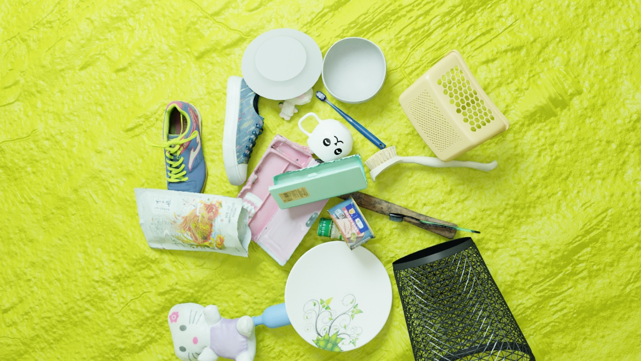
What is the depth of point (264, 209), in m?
0.95
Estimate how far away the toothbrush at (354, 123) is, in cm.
98.2
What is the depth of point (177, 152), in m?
0.95
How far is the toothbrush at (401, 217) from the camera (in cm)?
94.6
